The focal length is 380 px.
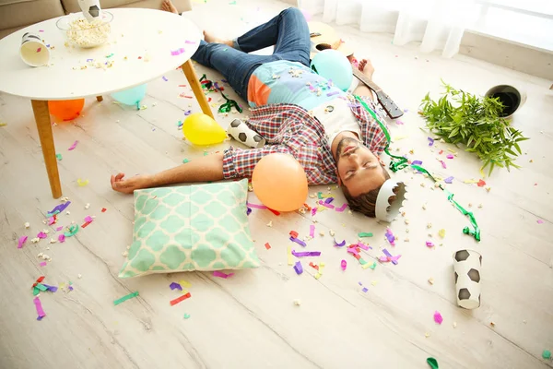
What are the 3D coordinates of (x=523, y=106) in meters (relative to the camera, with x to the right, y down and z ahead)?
(1.27, -0.40, 1.95)

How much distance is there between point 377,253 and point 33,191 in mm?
1346

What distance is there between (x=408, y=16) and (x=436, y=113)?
84 centimetres

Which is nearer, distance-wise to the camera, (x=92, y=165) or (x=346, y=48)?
(x=92, y=165)

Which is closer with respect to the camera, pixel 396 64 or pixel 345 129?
pixel 345 129

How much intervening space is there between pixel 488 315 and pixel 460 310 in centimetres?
8

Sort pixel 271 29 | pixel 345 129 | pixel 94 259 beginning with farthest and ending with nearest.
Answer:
pixel 271 29, pixel 345 129, pixel 94 259

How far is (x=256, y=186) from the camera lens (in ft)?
4.40

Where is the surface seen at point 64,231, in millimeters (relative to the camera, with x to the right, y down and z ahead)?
(-766, 168, 1366)

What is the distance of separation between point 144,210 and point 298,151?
0.61m

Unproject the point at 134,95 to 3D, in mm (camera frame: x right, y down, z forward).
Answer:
(-689, -430, 1832)

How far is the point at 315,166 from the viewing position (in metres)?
1.50

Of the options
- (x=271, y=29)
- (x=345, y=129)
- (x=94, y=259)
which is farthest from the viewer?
(x=271, y=29)

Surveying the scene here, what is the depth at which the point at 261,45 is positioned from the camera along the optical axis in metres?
2.20

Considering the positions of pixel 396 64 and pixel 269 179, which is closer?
pixel 269 179

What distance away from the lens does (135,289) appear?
1213 mm

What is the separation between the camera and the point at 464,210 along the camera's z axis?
56.9 inches

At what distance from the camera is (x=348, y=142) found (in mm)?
1432

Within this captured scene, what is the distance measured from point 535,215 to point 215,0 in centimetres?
256

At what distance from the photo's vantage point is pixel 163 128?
1801mm

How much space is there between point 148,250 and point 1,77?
84 centimetres

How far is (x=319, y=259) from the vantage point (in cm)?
130

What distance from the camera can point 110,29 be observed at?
1589mm
